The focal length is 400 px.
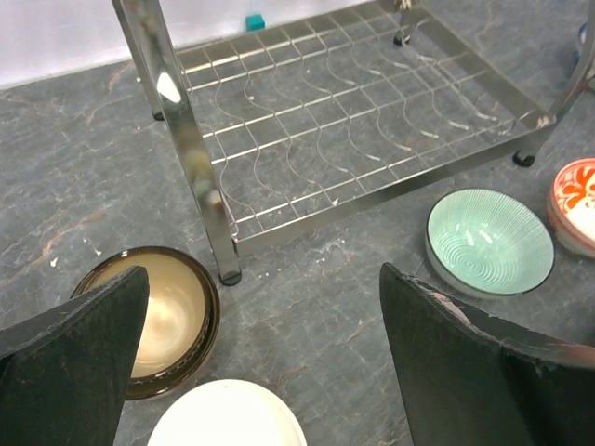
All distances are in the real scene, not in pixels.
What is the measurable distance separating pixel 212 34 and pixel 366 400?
22.96 inches

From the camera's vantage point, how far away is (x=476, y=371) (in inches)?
3.24

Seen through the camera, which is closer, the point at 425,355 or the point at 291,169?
the point at 425,355

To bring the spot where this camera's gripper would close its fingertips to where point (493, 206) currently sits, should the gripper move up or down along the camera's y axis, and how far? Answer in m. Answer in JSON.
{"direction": "up", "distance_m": 0.035}

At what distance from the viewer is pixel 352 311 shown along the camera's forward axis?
396 mm

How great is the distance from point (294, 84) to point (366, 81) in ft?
0.337

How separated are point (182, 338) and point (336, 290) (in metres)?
0.156

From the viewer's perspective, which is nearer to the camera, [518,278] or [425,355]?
[425,355]

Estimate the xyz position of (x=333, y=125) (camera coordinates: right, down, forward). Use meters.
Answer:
(0.045, -0.127, 0.529)

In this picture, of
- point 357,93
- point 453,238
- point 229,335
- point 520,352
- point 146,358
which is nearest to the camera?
point 520,352

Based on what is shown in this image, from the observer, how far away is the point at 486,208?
41.0 cm

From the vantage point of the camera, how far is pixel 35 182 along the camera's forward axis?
465 millimetres

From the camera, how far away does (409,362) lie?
0.120 m

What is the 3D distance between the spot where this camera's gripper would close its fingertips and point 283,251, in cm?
28.1

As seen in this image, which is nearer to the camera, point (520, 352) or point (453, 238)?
point (520, 352)

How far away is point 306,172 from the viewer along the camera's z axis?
1.597 ft

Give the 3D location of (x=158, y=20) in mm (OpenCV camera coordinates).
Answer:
(-80, -116, 224)

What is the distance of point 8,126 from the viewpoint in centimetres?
51.2

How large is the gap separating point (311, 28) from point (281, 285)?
0.370m

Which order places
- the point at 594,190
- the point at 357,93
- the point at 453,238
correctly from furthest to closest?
the point at 357,93 → the point at 594,190 → the point at 453,238

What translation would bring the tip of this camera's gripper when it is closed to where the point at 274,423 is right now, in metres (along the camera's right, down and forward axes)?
(-0.004, 0.130, 0.147)

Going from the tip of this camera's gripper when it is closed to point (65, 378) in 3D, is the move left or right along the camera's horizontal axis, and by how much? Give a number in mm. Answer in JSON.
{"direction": "left", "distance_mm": 37}

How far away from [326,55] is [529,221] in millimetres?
372

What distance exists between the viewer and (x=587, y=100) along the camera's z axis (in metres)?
0.568

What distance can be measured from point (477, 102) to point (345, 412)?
1.437 ft

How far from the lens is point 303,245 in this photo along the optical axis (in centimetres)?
43.4

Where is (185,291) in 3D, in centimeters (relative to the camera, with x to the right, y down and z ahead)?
(-9.6, 5.8, 33.5)
